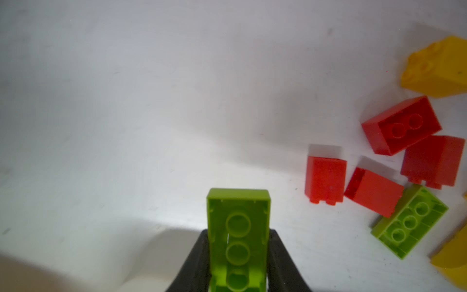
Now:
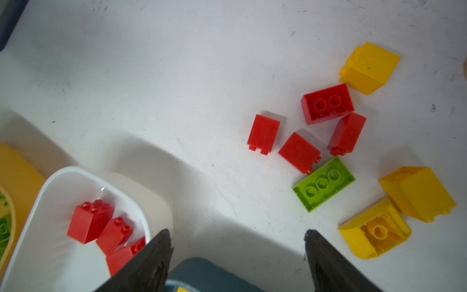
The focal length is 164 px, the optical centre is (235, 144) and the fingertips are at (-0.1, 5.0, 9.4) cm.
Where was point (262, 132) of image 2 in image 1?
[326, 179]
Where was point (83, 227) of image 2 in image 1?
out of view
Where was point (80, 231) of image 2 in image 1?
out of view
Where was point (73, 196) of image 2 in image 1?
out of view
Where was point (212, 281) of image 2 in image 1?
out of view
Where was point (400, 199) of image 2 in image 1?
out of view
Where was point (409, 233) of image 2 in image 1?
out of view
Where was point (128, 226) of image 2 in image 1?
out of view
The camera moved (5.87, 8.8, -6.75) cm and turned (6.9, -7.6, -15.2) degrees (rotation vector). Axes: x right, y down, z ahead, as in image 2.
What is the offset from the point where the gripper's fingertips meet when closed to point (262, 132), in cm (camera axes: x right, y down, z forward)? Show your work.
In image 1: (326, 179)
Lens distortion: small
Without the rotation = (326, 179) rotated by (-6.9, 7.6, 15.2) degrees = (344, 233)
Parallax in y = 233 - 132 = 101 px
Pixels from centre = 233 - 144 = 89 px
Depth = (focal length · move down - pixels from centre · move ahead) / parallax = (164 · 8.8 - 89 · (-6.75)) / 101 = (1443.2 - (-600.75)) / 101 = 2043.95 / 101 = 20.2 cm
Right of the camera = (x - centre x) · depth / focal length = (262 - 235) · 20.2 / 164 = 3.3 cm
Down from the camera = (y - centre y) · depth / focal length = (132 - 144) · 20.2 / 164 = -1.5 cm
From the fingertips = (right, down, depth) - fingertips = (3.3, -1.5, 20.2) - (-0.1, 5.0, 9.4) = (3.4, -6.5, 10.8) cm
Between the fingers? no
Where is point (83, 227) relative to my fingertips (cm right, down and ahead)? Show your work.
In image 1: out of view, so can't triangulate
Estimated depth ≈ 22.1 cm
Right of the camera ≈ -20.7 cm
Down from the camera ≈ 10.5 cm
From the fingertips = (right, down, depth) - fingertips = (-20.7, 10.5, 22.1) - (-0.1, 5.0, 9.4) = (-20.6, 5.5, 12.7) cm
Between the fingers? no
